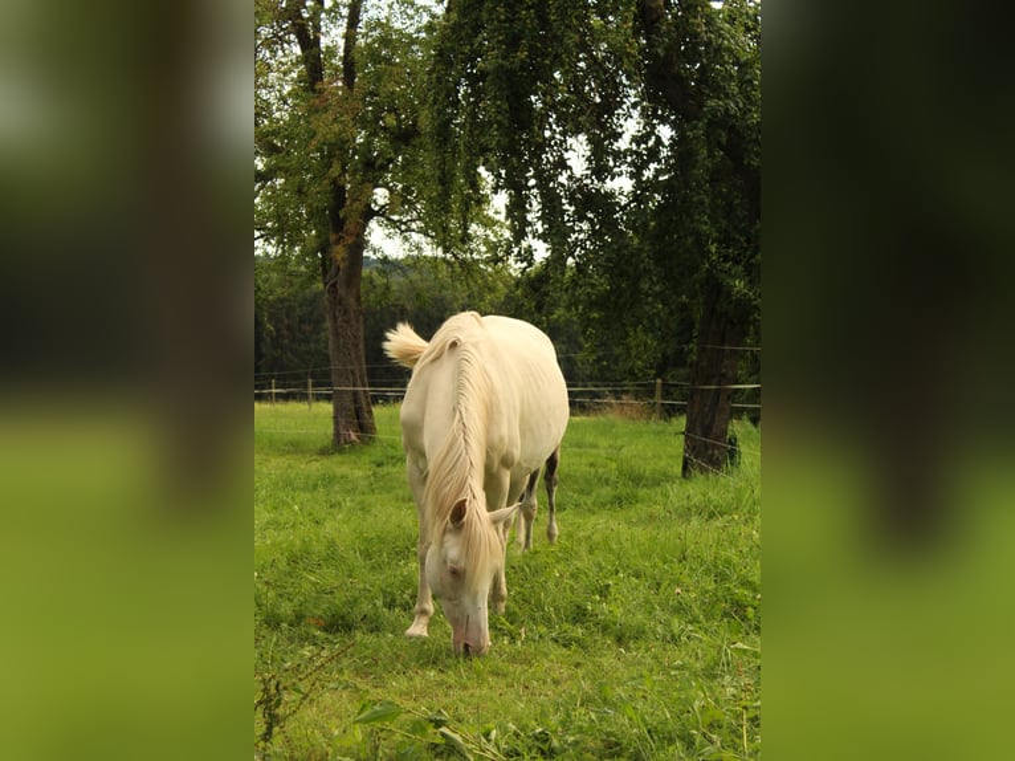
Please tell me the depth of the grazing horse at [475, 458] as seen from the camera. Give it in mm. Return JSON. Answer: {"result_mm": 4616}
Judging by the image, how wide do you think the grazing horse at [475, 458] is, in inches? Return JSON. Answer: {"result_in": 26.8}
